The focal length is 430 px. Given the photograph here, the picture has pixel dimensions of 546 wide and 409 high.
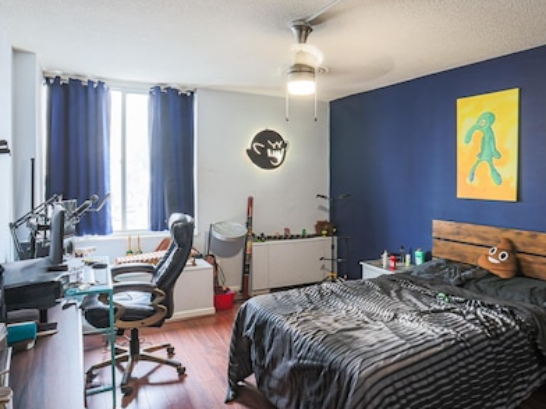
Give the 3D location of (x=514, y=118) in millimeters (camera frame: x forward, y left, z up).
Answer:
(3360, -2019, 714)

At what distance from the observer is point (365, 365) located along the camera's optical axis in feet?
6.83

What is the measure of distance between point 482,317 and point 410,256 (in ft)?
6.47

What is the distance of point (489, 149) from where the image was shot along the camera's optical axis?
3582 mm

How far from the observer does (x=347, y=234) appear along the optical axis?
5649 mm

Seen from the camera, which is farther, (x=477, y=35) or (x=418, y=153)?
(x=418, y=153)

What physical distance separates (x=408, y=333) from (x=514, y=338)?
68 cm

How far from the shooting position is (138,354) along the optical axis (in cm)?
353

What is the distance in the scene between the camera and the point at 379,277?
3.66 metres

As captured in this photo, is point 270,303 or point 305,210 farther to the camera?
point 305,210

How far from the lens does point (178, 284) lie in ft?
15.6

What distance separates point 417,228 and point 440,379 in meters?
2.50

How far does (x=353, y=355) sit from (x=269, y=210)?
362 cm

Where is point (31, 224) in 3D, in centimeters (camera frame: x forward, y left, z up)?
(358, 183, -15)

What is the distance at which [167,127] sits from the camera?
516 centimetres

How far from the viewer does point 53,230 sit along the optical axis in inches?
110

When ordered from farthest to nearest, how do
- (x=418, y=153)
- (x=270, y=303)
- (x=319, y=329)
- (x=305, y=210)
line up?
(x=305, y=210) > (x=418, y=153) > (x=270, y=303) > (x=319, y=329)

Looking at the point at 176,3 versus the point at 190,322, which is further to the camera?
the point at 190,322

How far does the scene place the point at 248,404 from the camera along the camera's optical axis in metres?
2.98

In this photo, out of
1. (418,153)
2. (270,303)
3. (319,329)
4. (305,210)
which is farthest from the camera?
(305,210)

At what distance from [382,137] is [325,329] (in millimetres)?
3008

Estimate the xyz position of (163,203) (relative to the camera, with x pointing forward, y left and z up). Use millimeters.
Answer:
(5225, 1246, 12)

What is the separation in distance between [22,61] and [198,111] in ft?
6.15
